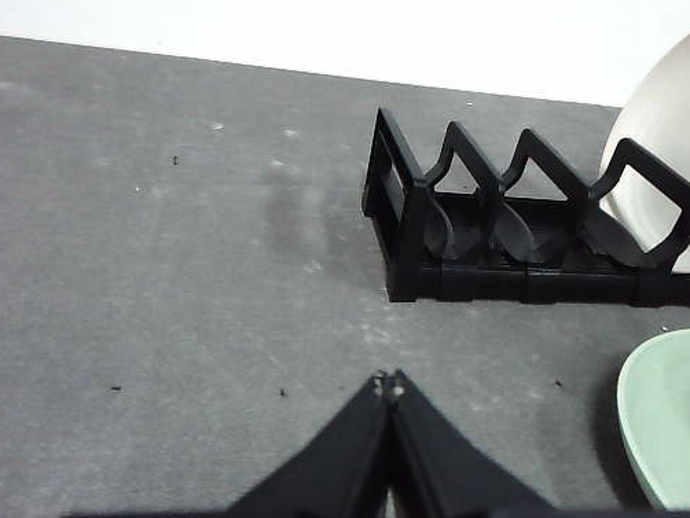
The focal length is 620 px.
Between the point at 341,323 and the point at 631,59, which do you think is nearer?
the point at 341,323

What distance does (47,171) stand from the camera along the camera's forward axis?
0.43 m

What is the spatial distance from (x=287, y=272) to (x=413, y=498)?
0.939 feet

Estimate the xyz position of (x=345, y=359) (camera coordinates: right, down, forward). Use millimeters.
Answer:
(0, 51, 315)

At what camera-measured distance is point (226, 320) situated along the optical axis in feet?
1.08

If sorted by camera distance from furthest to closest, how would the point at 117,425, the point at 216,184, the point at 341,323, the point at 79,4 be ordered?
the point at 79,4
the point at 216,184
the point at 341,323
the point at 117,425

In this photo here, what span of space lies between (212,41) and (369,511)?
684 mm

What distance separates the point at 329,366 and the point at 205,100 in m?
0.37

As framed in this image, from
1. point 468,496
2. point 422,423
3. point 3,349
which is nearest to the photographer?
point 468,496

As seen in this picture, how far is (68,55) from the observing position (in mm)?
640

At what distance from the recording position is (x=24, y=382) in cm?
27.6

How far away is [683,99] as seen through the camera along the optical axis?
45.8cm

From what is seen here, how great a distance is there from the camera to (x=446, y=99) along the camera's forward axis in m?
0.71

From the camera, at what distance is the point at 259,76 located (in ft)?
2.22

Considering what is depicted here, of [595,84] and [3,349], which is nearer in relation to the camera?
[3,349]

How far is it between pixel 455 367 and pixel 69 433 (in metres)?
0.18

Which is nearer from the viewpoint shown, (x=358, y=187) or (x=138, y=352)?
(x=138, y=352)

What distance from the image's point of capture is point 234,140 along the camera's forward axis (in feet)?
1.72

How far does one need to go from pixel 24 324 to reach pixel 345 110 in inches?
15.72

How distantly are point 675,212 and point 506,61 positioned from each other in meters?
0.38

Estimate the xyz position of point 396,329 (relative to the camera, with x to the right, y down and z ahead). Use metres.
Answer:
(0.028, 0.039, 0.342)

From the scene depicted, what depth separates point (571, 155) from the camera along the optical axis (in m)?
0.62

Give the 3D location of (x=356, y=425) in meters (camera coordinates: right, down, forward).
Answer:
(0.002, 0.028, 0.103)
